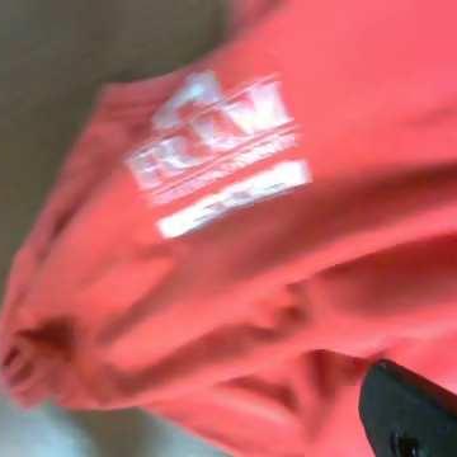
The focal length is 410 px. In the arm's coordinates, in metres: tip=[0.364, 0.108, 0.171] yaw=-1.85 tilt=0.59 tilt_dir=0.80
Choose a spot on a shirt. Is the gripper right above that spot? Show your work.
Shirt: pixel (339, 229)
Spot straight below the gripper: (310, 254)
Gap right in the image: about 0.013 m
Gap up in the image: about 0.014 m
Image right, in the arm's axes = (cos(yaw), sin(yaw)) = (cos(-1.85), sin(-1.85)) = (-0.276, -0.961)
Image up, in the arm's axes = (-sin(yaw), cos(yaw)) = (0.961, -0.276)
Move = gap right * image right + gap up * image up = 0.013 * (-0.276, -0.961) + 0.014 * (0.961, -0.276) = (0.010, -0.016) m
New position = tip + move = (0.364, 0.108) + (0.010, -0.016) = (0.374, 0.092) m
Length of the move = sqrt(0.010^2 + (-0.016)^2) = 0.019 m
Lined up (within 0.02 m)? 0.019 < 0.02, so yes
